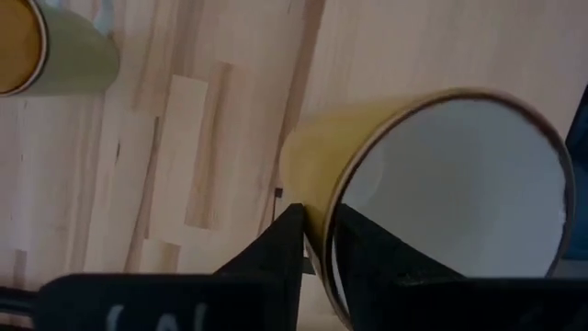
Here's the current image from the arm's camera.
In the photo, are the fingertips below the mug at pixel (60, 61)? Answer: Yes
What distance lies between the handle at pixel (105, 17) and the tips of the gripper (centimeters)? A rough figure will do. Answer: About 36 cm
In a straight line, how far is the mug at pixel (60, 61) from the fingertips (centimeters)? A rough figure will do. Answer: About 27 cm
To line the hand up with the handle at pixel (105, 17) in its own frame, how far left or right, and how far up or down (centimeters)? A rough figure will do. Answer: 22 cm to the left / 10 cm up
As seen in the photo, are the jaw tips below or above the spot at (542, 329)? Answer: Above
